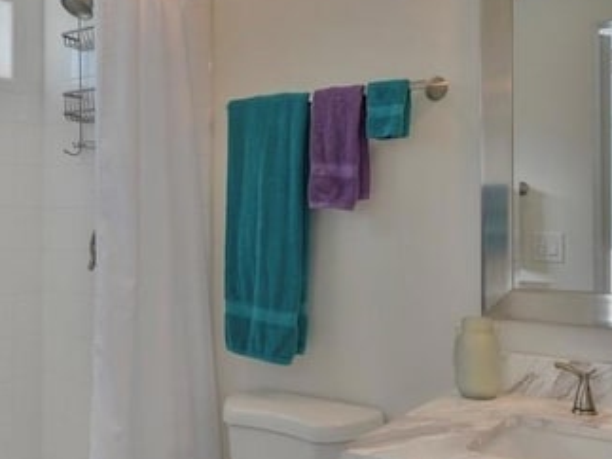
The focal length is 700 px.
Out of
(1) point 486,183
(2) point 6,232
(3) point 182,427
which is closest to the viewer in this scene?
(1) point 486,183

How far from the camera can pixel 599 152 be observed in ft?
5.08

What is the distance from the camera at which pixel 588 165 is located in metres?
1.56

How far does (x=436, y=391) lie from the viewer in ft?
5.70

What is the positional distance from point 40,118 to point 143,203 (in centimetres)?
93

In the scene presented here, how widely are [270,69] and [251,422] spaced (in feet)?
3.23

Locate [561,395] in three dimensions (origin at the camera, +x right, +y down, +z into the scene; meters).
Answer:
(0.56, 0.36, 1.56)

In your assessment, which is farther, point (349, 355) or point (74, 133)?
point (74, 133)

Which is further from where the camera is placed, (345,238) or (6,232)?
(6,232)

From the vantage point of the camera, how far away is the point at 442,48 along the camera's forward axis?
5.66ft

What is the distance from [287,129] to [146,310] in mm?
633

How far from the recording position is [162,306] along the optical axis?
1952 mm

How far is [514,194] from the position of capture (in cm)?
163

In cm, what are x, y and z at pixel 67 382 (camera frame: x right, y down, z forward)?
(-88, 56, 252)

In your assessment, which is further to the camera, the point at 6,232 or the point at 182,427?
the point at 6,232

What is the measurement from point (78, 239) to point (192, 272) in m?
0.66

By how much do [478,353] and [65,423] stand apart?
5.40 feet

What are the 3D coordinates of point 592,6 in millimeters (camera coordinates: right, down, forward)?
(621, -485, 1567)

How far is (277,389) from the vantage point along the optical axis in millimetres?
1985

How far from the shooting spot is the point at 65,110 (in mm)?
2520

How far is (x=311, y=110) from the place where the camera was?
6.05 feet

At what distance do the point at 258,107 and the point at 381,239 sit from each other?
0.51 metres

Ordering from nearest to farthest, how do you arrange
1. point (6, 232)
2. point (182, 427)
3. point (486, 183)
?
point (486, 183) < point (182, 427) < point (6, 232)
